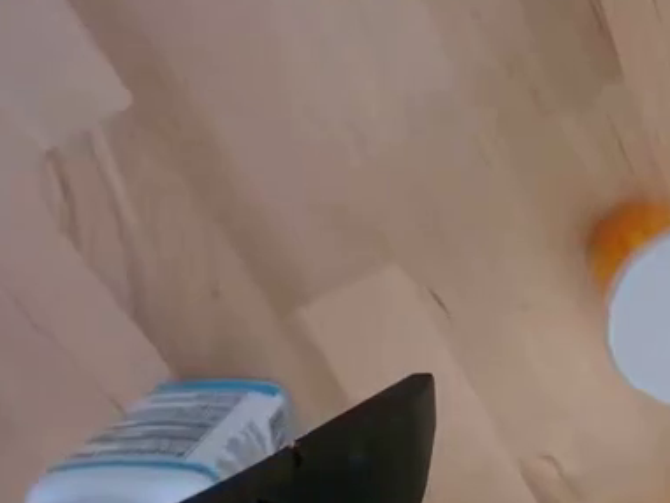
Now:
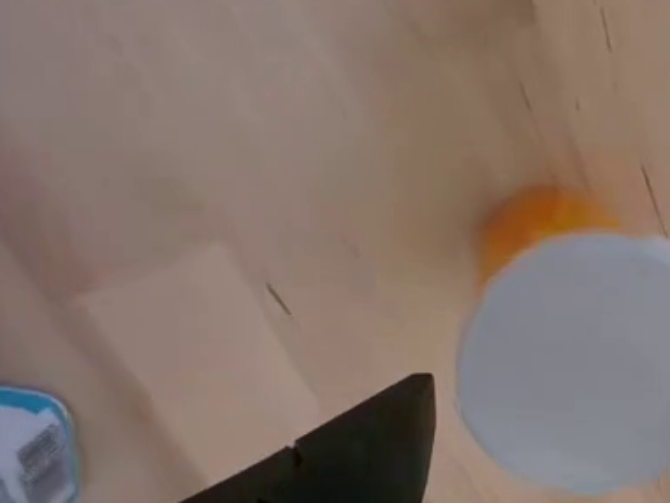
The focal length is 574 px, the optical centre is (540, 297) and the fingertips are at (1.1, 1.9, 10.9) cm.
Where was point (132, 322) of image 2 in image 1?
[334, 326]
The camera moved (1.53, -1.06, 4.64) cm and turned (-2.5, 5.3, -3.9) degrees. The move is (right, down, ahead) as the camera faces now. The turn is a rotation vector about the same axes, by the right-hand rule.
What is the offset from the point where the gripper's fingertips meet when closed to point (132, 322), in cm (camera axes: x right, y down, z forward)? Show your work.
Same point in image 1: (334, 326)
Lens distortion: small
With the camera's turn undone = (334, 326) rotated by (2.5, -5.3, 3.9) degrees = (271, 285)
Disparity in x = 271 - 132 = 139 px
Pixels from centre = 271 - 540 = -269 px
Depth = (focal length * move right - pixels from centre * move ahead) / disparity = (574 * 1.53 - (-269) * 4.64) / 139 = (878.22 - (-1248.16)) / 139 = 2126.38 / 139 = 15.3 cm
Right of the camera = (x - centre x) * depth / focal length = (132 - 540) * 15.3 / 574 = -10.9 cm
Down from the camera = (y - centre y) * depth / focal length = (322 - 297) * 15.3 / 574 = 0.7 cm
From the fingertips = (right, down, depth) - fingertips = (-10.9, 0.7, 15.3) - (1.1, 1.9, 10.9) = (-12.0, -1.2, 4.4) cm
Would the fingertips close on that exact spot? no
